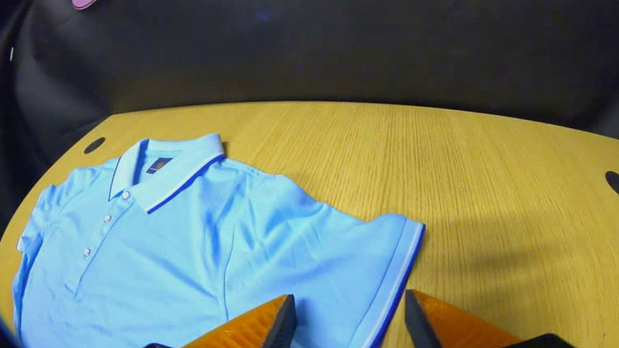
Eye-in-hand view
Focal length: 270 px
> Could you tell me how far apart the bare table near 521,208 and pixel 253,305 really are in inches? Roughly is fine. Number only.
9
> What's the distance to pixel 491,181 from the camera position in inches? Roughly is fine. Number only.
8
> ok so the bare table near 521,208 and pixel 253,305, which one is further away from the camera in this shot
bare table near 521,208
